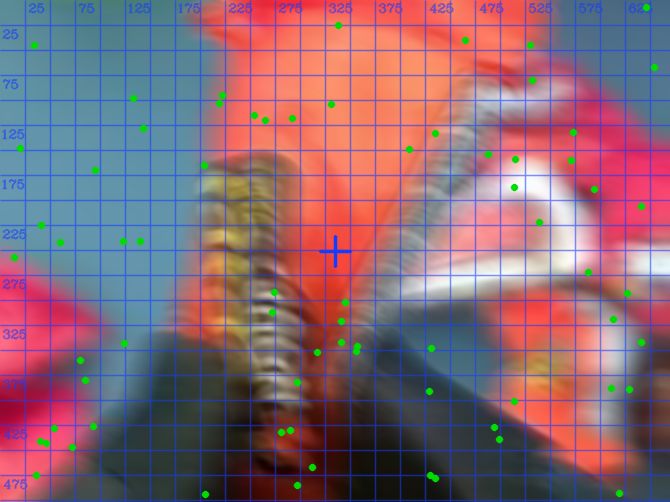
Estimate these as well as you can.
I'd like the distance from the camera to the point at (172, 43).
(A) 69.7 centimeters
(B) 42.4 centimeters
B
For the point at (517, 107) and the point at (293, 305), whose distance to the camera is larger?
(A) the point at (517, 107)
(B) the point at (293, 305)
A
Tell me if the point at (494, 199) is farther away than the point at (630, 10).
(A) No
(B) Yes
A
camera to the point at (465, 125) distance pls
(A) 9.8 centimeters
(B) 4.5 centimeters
A
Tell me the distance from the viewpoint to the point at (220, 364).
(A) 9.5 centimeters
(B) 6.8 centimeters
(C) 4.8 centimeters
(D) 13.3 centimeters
A
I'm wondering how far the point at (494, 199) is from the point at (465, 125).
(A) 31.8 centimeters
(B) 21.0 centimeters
B
